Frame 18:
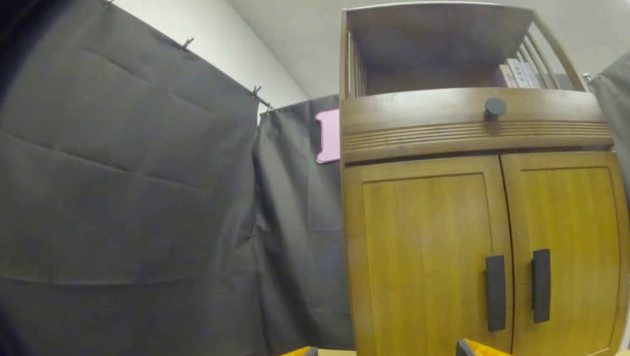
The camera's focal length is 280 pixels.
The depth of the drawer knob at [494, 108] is 252mm.
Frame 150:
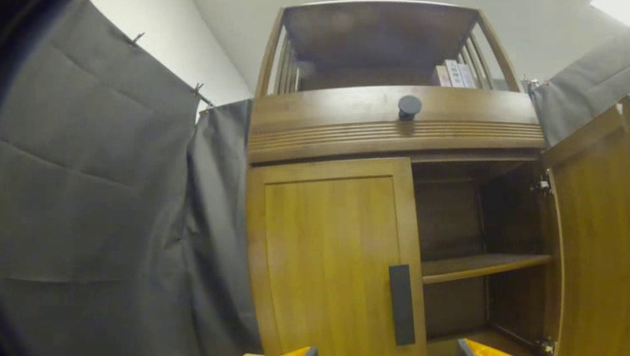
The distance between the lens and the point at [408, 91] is 334mm.
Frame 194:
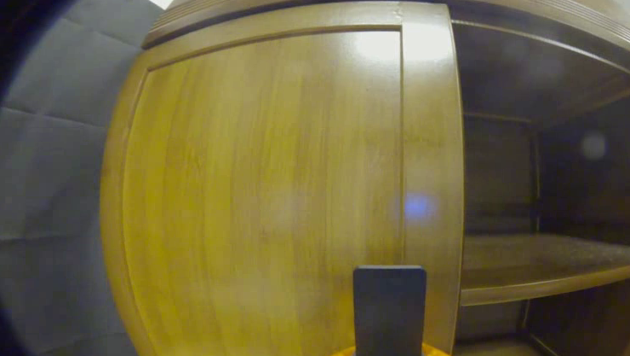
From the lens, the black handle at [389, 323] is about 95mm away.
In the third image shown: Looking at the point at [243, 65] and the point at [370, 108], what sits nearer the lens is the point at [370, 108].
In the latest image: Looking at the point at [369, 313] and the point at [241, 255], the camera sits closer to the point at [369, 313].
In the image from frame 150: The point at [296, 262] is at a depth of 290mm.
